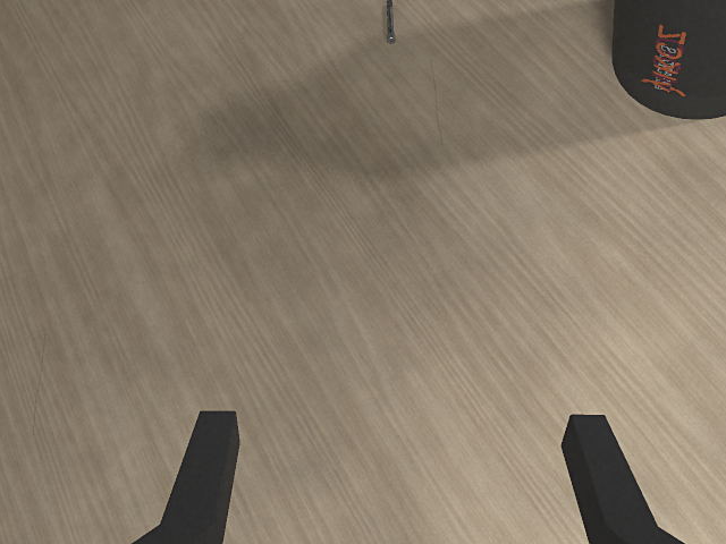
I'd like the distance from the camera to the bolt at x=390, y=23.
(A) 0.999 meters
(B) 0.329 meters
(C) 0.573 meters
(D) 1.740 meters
(B)

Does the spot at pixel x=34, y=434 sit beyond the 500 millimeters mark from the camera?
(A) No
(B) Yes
(A)

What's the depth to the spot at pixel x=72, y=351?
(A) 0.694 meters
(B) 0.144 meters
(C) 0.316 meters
(C)

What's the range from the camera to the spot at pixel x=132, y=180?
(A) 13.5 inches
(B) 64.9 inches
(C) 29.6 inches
(A)

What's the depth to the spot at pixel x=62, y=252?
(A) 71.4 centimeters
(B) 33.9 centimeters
(B)

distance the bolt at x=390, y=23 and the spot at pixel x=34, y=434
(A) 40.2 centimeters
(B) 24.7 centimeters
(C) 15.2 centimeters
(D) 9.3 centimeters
(B)

